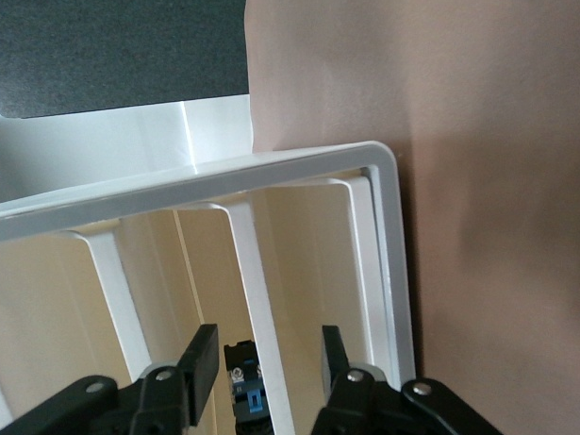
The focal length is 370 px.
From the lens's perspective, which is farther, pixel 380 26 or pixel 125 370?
pixel 125 370

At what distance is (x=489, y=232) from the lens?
15.2 cm

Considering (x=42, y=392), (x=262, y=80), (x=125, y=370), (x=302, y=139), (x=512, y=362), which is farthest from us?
(x=262, y=80)

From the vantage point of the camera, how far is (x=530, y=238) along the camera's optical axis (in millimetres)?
133

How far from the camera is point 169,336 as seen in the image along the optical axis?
8.75 inches

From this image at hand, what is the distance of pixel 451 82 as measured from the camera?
15.8 centimetres

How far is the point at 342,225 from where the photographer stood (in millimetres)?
227

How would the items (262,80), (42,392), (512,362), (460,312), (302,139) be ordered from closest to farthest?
(512,362) → (460,312) → (42,392) → (302,139) → (262,80)

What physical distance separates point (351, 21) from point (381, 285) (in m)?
0.167

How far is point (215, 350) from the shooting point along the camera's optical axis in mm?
160

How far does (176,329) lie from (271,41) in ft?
1.101

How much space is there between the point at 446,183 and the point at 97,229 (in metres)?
0.166

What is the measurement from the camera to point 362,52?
22.7cm

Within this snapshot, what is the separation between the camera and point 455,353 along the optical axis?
19.0cm

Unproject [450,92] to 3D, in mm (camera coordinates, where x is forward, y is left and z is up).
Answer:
(160, -70, 55)

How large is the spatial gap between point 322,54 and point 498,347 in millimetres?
237

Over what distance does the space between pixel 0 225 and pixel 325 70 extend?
0.233 metres

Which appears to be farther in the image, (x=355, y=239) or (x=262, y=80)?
(x=262, y=80)

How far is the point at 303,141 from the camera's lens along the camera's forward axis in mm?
375

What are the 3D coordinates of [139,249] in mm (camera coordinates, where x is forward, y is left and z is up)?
(205, 85, -18)

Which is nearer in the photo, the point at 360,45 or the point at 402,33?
the point at 402,33

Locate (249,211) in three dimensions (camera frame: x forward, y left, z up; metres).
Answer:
(0.186, 0.021, 0.003)

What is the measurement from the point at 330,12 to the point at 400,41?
0.313ft
